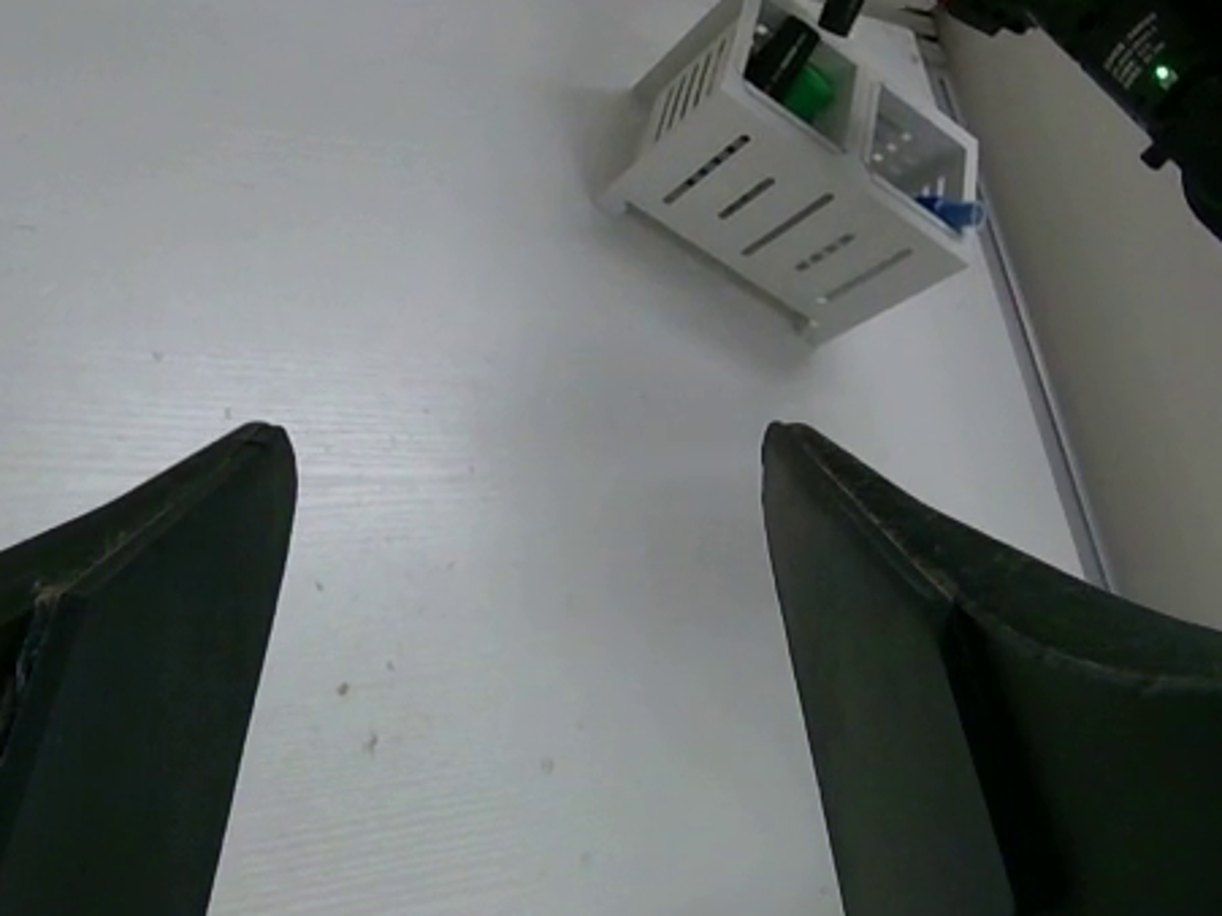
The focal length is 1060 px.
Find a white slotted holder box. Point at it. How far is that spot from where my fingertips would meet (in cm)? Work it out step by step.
Where the fingertips would meet: pixel (524, 442), depth ≈ 14.9 cm
White slotted holder box: pixel (808, 210), depth ≈ 61.2 cm
Forward = object depth - fingertip depth = 61.2 - 14.9 = 46.3 cm
Right of the fingertips ≈ 14.6 cm
Down from the fingertips ≈ -8.4 cm
Straight-line distance = sqrt(forward^2 + right^2 + down^2) = sqrt(46.3^2 + 14.6^2 + (-8.4)^2) = 49.3 cm
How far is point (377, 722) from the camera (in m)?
0.473
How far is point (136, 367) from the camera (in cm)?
47.8
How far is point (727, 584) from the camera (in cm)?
60.1
